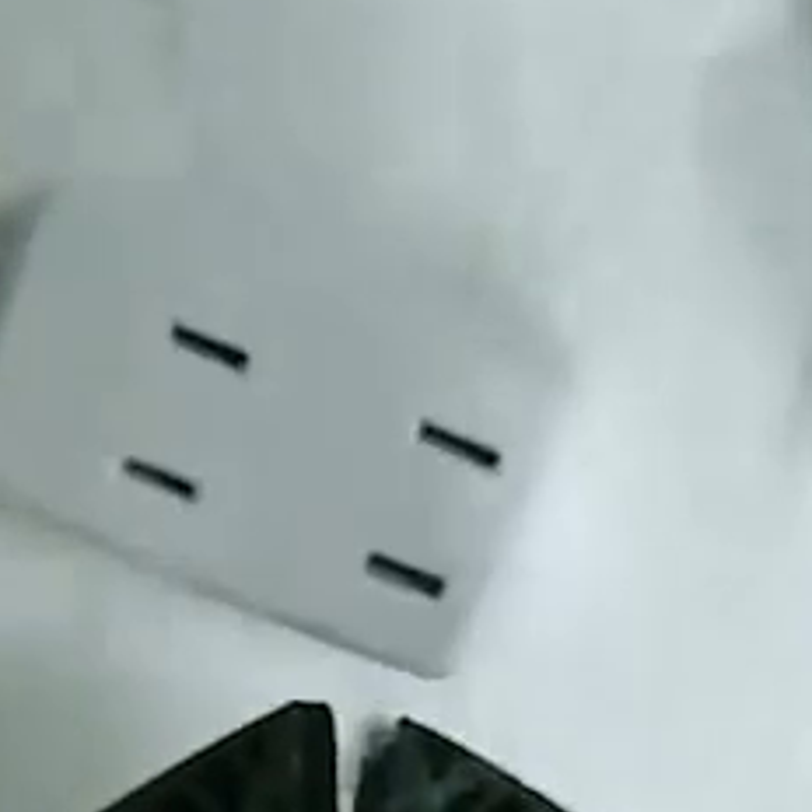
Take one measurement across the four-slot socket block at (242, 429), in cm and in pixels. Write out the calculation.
True size ≈ 4.0 cm
Edge pixels: (183, 581), (328, 213)
Size in the image = sqrt((328 - 183)^2 + (581 - 213)^2) = 396 px
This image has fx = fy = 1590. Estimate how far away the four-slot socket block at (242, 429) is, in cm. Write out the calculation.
Depth = focal length * true size / size in the image = 1590 * 4.0 / 396 = 16.1 cm
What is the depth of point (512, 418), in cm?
15.6
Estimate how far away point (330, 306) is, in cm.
15.6
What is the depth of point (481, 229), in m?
0.153
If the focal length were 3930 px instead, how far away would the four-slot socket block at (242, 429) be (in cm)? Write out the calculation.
Depth = focal length * true size / size in the image = 3930 * 4.0 / 396 = 39.7 cm
